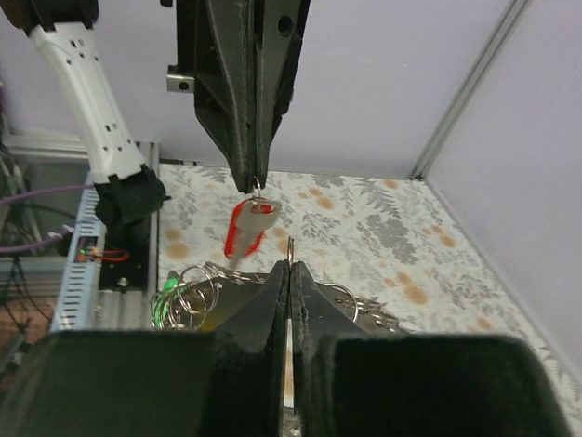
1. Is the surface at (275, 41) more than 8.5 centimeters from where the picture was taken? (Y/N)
Y
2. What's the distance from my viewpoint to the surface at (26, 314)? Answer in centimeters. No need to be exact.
49 centimeters
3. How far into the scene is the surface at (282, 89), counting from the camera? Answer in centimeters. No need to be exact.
22 centimeters
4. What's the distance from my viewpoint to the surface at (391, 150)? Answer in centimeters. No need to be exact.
100 centimeters
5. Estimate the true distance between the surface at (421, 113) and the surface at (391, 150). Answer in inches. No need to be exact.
5 inches
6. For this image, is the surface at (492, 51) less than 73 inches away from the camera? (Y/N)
Y
